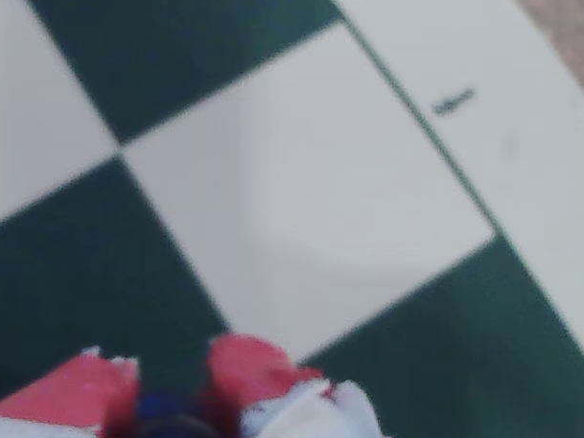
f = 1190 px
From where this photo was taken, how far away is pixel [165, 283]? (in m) 0.152 meters
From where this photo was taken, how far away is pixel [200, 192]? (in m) 0.156 meters
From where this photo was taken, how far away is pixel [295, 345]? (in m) 0.149 meters
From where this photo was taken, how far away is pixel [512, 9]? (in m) 0.167 meters
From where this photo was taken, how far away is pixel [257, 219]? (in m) 0.155 meters
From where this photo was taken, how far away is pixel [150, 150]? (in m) 0.158 meters
